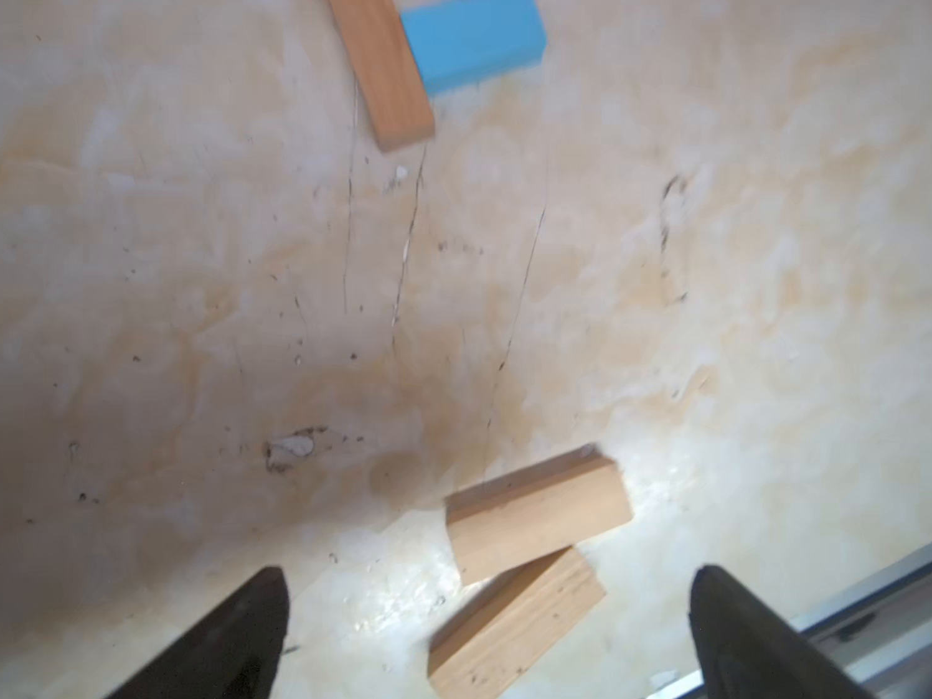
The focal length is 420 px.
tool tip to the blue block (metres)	0.20
